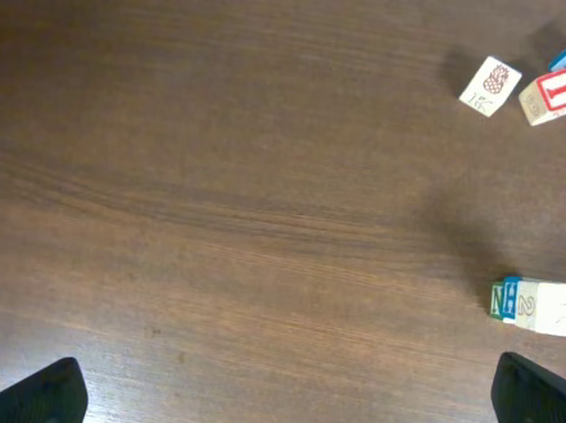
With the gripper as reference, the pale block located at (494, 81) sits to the right.
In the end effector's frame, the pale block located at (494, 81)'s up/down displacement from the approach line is 35 mm up.
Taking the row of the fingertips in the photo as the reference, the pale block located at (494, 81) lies above it.
